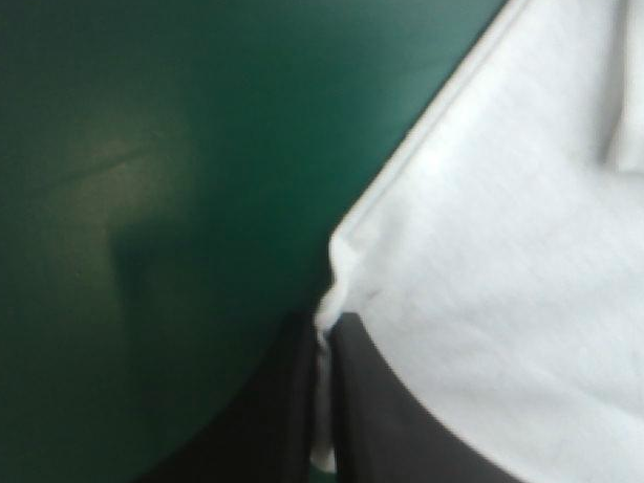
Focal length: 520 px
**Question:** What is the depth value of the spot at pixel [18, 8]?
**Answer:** It's about 100 millimetres away.

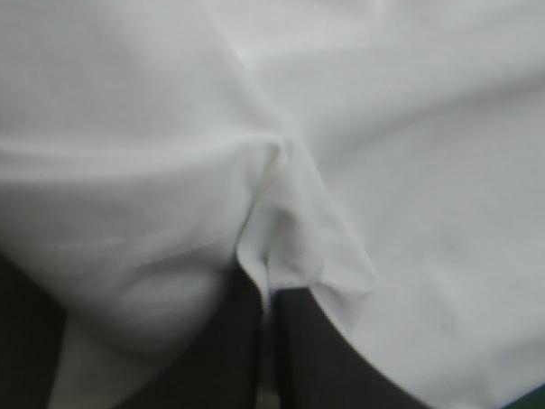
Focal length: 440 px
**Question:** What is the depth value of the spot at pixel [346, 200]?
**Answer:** It's about 131 millimetres away.

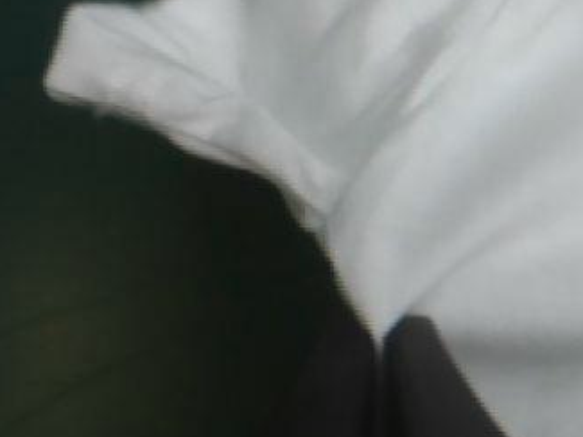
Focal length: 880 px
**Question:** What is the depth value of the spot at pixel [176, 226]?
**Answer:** It's about 248 millimetres away.

